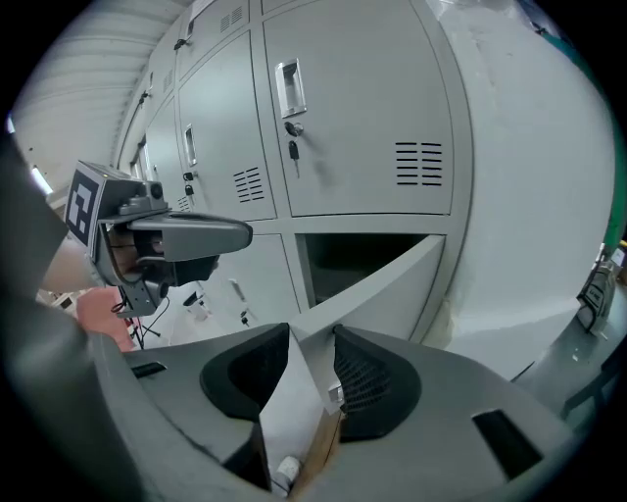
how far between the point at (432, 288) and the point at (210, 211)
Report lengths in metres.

0.526 metres

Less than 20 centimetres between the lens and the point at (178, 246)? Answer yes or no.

yes

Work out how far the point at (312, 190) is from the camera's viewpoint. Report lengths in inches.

9.0 inches

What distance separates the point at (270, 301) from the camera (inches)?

16.0 inches

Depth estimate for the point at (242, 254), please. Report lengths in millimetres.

356 millimetres

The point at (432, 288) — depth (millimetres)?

227 millimetres

